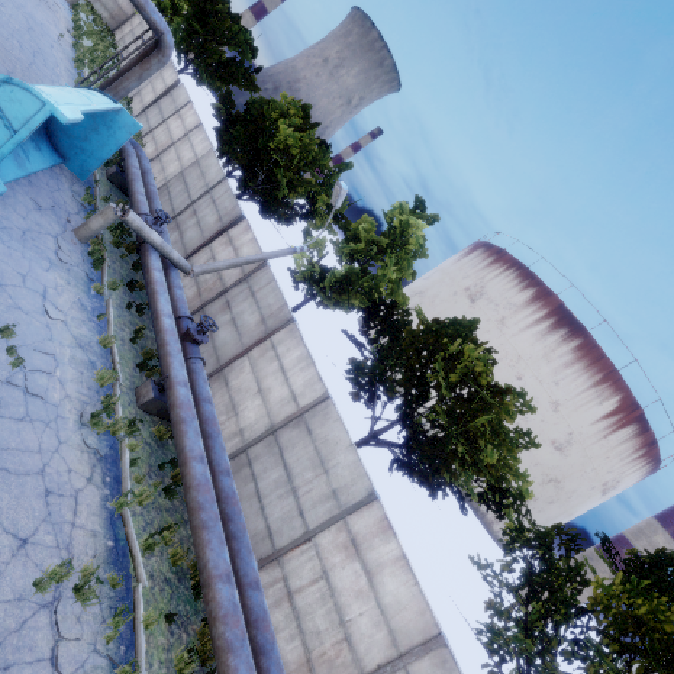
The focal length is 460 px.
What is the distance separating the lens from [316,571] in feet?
35.6

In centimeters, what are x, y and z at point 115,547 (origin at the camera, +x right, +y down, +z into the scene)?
(-393, 368, 835)

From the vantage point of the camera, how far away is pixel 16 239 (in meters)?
10.4

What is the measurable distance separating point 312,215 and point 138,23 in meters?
26.6

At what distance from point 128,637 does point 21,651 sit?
73.4 inches

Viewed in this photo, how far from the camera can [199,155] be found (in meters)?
21.4

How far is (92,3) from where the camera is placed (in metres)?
34.7

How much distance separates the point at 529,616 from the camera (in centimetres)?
1161

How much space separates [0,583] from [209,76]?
34402 mm

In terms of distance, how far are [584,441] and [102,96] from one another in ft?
266

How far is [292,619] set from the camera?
10.6m

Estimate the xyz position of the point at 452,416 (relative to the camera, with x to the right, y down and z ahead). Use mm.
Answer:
(3587, 2414, 14814)

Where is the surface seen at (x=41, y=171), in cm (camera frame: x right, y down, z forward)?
(-887, -498, 1323)

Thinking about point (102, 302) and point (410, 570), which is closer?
point (410, 570)

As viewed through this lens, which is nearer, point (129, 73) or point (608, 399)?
point (129, 73)

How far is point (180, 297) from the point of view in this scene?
14046mm

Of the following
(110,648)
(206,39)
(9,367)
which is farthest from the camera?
(206,39)

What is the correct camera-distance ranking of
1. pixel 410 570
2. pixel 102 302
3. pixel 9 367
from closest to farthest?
pixel 9 367
pixel 410 570
pixel 102 302

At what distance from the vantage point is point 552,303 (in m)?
76.7

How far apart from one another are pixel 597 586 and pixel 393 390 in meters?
8.54

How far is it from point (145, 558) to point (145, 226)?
354 inches

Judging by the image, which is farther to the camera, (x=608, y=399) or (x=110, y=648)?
(x=608, y=399)

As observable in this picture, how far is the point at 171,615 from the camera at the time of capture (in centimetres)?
859
